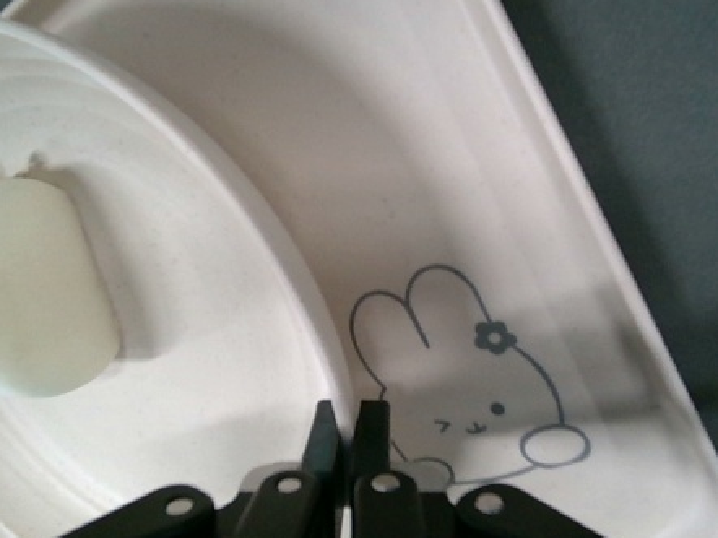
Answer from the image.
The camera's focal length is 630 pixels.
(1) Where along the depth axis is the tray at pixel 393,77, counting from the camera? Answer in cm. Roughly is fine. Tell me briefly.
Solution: I'd estimate 15 cm.
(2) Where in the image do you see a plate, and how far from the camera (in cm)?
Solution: 223,377, 17 cm
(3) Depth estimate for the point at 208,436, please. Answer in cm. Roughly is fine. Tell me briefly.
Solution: 19 cm, roughly.
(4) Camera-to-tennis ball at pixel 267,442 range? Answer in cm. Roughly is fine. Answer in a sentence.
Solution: I don't see the tennis ball anywhere in the frame.
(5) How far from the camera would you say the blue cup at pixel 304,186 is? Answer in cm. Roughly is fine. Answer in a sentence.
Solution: I don't see the blue cup anywhere in the frame.
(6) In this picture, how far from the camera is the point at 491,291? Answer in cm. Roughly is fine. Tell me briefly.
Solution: 16 cm from the camera.
